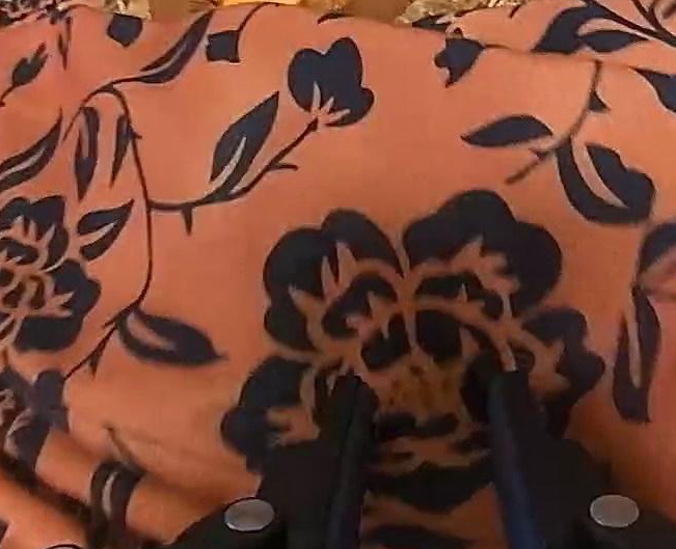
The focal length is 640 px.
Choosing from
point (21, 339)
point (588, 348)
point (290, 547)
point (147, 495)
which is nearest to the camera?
point (290, 547)

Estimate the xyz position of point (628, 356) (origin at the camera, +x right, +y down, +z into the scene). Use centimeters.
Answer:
(5.4, 1.6, 11.1)

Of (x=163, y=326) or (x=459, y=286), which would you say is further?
(x=163, y=326)

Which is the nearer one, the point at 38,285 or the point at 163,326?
the point at 163,326

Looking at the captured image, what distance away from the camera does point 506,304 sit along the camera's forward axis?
125 mm

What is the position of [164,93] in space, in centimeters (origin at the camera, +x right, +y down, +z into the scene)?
(-5.1, -5.1, 17.5)

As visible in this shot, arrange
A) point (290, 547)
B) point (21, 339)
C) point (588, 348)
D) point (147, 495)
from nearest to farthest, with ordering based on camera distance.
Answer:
point (290, 547)
point (588, 348)
point (147, 495)
point (21, 339)

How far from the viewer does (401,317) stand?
0.132 metres

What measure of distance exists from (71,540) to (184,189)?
93 millimetres

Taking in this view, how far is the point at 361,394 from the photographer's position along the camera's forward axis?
0.115 meters

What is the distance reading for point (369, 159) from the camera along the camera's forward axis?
146mm

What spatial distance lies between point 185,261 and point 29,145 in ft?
0.308

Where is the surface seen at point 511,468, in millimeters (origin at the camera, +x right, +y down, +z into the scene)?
(26, 30, 92)

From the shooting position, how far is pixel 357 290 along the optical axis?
0.136 meters

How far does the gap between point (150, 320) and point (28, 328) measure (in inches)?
1.77

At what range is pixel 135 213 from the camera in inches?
6.61

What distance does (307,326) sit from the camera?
5.40 inches

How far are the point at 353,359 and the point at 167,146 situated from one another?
0.081 metres

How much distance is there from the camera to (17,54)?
0.763 ft

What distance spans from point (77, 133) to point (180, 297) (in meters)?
0.076

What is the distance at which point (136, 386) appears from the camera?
14.5 centimetres

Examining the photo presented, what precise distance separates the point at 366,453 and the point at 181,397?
5.3cm
